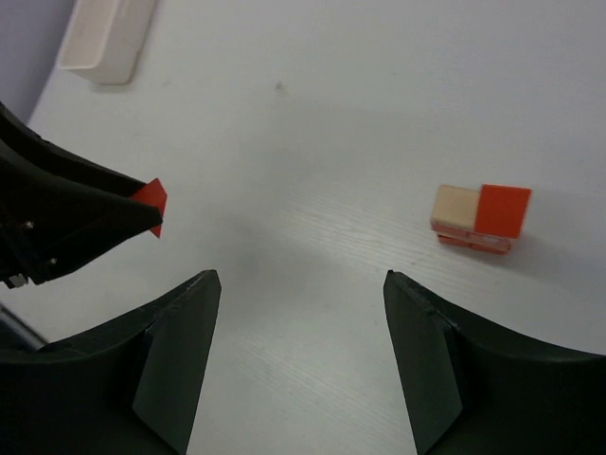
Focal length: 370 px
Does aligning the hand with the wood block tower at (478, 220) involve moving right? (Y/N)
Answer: Y
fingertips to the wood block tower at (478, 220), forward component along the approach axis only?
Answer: Approx. 9.1 cm.
